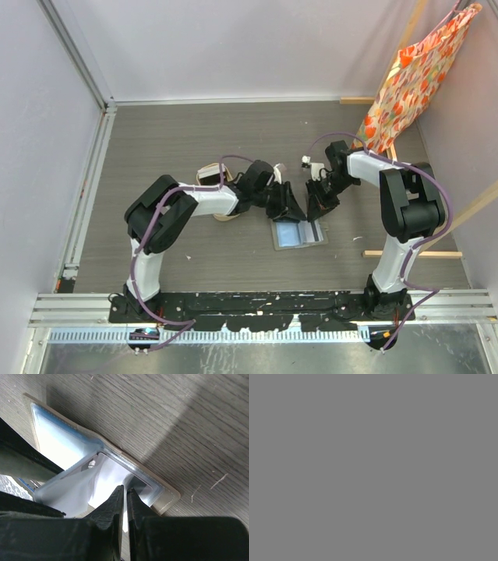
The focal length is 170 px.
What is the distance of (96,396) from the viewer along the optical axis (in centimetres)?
11.9

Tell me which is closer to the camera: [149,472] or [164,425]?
[164,425]

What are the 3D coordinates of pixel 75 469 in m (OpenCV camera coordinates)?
(-0.038, 0.002, 0.130)

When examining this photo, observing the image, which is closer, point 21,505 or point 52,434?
point 21,505

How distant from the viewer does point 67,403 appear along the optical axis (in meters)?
0.141

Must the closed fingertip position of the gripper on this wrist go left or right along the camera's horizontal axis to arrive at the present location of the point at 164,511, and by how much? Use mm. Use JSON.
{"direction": "right", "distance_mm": 35}

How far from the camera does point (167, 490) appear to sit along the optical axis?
0.132m

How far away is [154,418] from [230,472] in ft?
0.178

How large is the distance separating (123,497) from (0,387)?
190mm

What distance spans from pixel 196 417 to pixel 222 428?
0.014 metres

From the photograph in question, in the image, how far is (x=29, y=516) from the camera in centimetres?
10.9

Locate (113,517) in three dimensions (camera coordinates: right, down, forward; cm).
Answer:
(-0.5, 2.4, 8.0)

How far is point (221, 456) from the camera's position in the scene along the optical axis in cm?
9.2

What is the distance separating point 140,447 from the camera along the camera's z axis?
12.3 cm

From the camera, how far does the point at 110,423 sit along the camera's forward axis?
0.414 feet

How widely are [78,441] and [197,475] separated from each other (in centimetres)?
10.5

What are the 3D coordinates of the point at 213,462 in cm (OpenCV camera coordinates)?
(5.2, -0.3, 9.7)

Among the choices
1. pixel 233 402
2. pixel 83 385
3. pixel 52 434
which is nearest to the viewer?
pixel 233 402

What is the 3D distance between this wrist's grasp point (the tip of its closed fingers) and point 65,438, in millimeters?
76

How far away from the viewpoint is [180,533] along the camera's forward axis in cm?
3.2

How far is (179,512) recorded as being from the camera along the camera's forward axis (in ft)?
0.459

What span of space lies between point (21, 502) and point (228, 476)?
125mm

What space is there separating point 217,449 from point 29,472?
0.441ft

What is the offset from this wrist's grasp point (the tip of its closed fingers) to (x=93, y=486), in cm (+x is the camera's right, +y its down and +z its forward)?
(-3.2, 0.0, 2.5)

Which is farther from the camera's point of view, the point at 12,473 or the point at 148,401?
the point at 12,473

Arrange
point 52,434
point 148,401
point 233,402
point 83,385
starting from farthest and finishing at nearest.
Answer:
1. point 52,434
2. point 83,385
3. point 148,401
4. point 233,402

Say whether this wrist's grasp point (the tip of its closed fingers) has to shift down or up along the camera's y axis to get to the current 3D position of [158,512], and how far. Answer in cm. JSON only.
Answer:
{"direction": "down", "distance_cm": 2.1}
